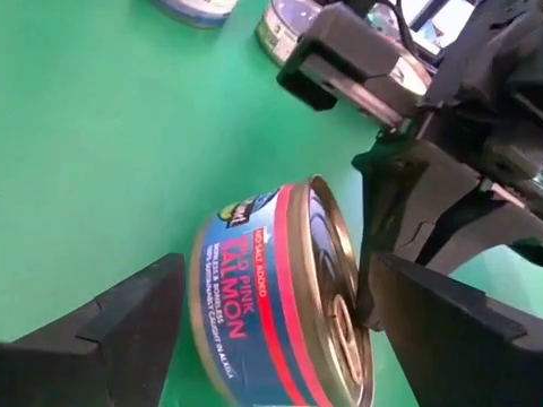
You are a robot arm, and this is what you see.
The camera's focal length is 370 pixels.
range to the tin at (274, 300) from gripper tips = 1.2 centimetres
